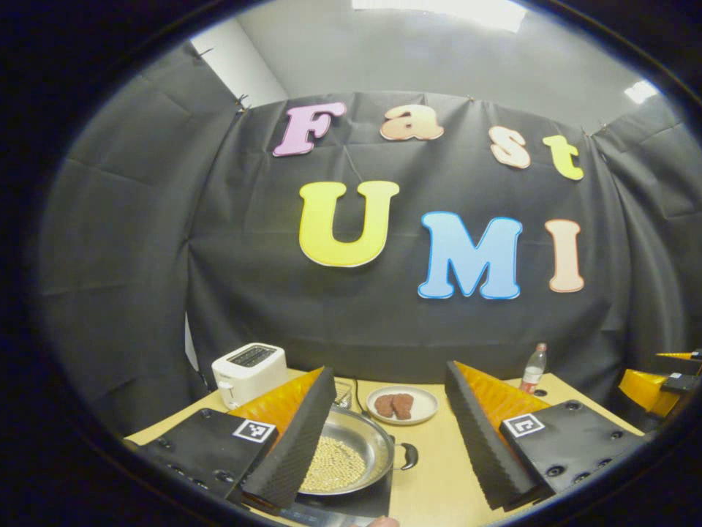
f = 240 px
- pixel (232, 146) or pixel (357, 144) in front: pixel (357, 144)
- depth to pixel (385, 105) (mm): 775
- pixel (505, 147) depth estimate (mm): 685
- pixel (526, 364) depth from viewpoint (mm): 597
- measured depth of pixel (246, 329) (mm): 802
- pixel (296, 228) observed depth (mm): 780
